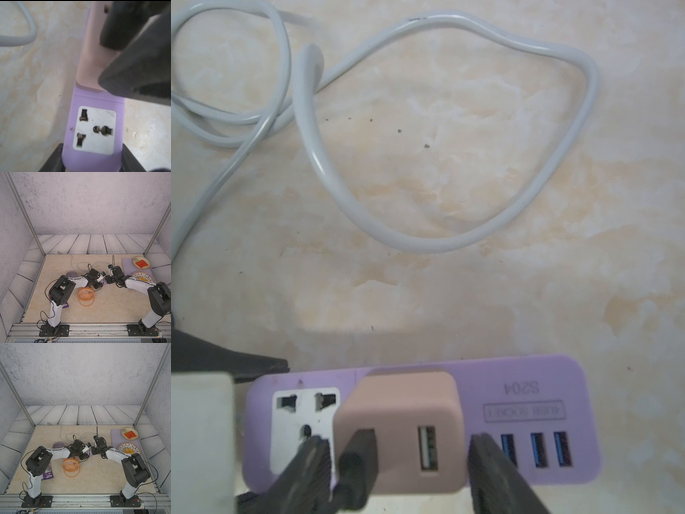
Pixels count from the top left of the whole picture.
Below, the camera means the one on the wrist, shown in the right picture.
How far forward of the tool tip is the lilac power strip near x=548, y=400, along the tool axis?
2.0 centimeters

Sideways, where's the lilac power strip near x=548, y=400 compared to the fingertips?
right by 6.0 centimeters

